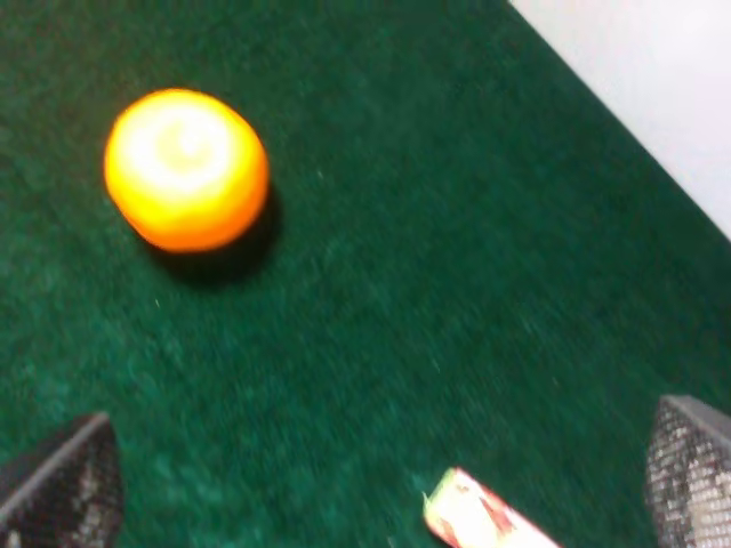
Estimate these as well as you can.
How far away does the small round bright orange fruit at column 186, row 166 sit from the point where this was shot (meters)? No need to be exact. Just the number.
0.32

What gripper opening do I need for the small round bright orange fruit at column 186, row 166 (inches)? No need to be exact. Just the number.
3

